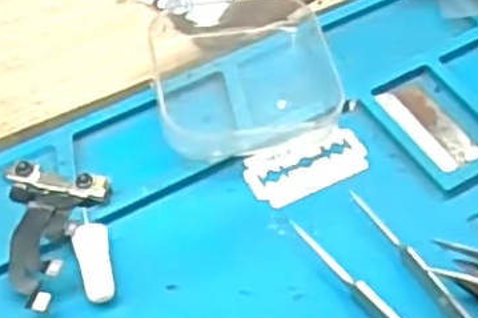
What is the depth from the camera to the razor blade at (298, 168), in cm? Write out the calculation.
Opposite edges: (248, 187), (366, 148)
Actual span across the view ~ 4.2 cm
Span in the image = sqrt((366 - 248)**2 + (187 - 148)**2) = 124 px
Focal length ~ 840 px
Depth = focal length * actual span / span in the image = 840 * 4.2 / 124 = 28.5 cm
